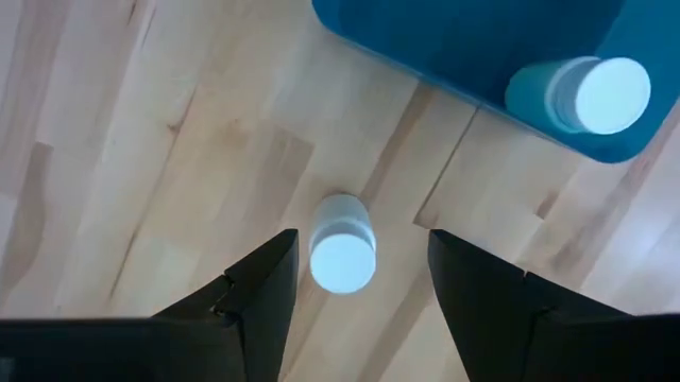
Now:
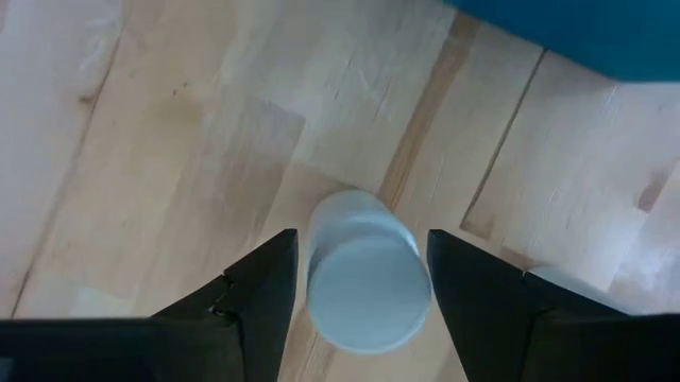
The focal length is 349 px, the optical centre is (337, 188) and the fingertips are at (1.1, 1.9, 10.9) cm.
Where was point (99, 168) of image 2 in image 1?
[180, 171]
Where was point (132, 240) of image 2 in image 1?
[200, 218]
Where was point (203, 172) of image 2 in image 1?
[247, 176]
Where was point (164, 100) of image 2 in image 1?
[223, 129]
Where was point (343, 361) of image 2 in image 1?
[333, 300]
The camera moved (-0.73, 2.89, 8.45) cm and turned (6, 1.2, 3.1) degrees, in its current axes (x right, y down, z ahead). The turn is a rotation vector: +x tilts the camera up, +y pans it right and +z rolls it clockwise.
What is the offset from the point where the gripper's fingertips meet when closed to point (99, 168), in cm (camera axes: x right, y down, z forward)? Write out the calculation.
Match in image 1: (180, 171)
Lens distortion: small
Corrected for the turn = (180, 171) rotated by (-6, -1.2, -3.1) degrees = (171, 216)
Parallax in x = 171 - 99 = 72 px
Pixels from centre = 171 - 337 = -166 px
Depth = (focal length · move right - pixels from centre · move ahead) / parallax = (349 · (-0.73) - (-166) · 8.45) / 72 = (-254.77 - (-1402.7)) / 72 = 1147.93 / 72 = 15.9 cm
Right of the camera = (x - centre x) · depth / focal length = (99 - 337) · 15.9 / 349 = -10.8 cm
Down from the camera = (y - centre y) · depth / focal length = (168 - 188) · 15.9 / 349 = -0.9 cm
Offset = (right, down, depth) - fingertips = (-10.8, -0.9, 15.9) - (1.1, 1.9, 10.9) = (-11.9, -2.8, 5.0) cm
Would the fingertips close on that exact spot? no
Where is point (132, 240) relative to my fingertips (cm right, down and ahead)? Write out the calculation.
Match in image 1: (200, 218)
Lens distortion: small
Corrected for the turn = (200, 218) rotated by (-6, -1.2, -3.1) degrees = (192, 264)
Parallax in x = 192 - 132 = 60 px
Pixels from centre = 192 - 337 = -145 px
Depth = (focal length · move right - pixels from centre · move ahead) / parallax = (349 · (-0.73) - (-145) · 8.45) / 60 = (-254.77 - (-1225.25)) / 60 = 970.48 / 60 = 16.2 cm
Right of the camera ≈ -9.7 cm
Down from the camera ≈ 2.5 cm
Offset = (right, down, depth) - fingertips = (-9.7, 2.5, 16.2) - (1.1, 1.9, 10.9) = (-10.8, 0.6, 5.3) cm
Would the fingertips close on that exact spot? no
